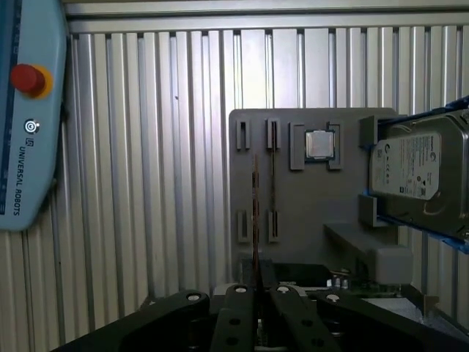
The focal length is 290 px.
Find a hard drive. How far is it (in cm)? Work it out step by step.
Location: (419, 155)
Endpoints: (419, 119), (419, 227)
Span in the image = 227 - 119 = 108 px
True span ≈ 9.9 cm
Depth = focal length × true span / span in the image = 290 × 9.9 / 108 = 26.6 cm
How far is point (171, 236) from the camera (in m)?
0.37
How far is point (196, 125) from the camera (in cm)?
35.9
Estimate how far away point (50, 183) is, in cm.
33.5
